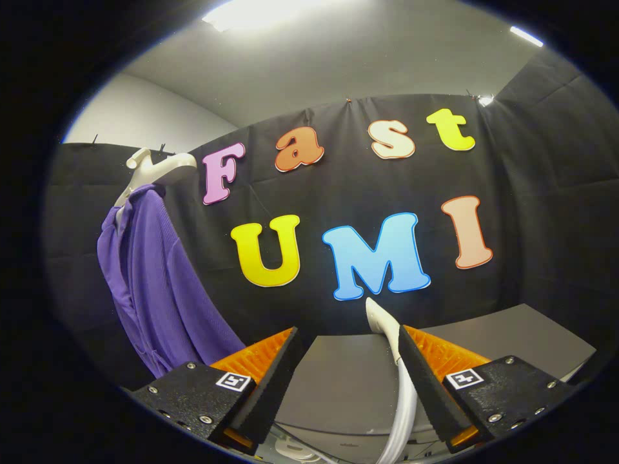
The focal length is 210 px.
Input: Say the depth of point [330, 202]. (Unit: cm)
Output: 75 centimeters
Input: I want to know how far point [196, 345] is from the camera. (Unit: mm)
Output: 241 millimeters
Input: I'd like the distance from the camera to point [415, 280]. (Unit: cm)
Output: 61 centimeters
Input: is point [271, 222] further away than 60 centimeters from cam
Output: yes
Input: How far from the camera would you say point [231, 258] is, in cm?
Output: 83 centimeters
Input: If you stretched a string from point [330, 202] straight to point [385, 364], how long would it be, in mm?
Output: 610 millimeters
